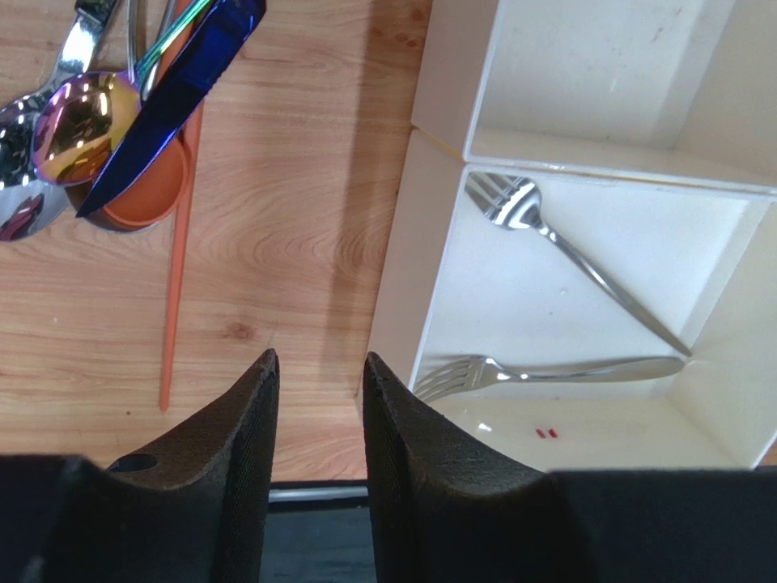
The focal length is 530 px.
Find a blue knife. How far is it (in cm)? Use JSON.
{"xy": [141, 138], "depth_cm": 21.9}
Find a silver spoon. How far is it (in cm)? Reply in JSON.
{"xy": [14, 203], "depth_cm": 21.5}
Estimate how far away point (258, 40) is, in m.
0.22
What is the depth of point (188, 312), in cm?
28.0
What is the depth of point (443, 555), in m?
0.05
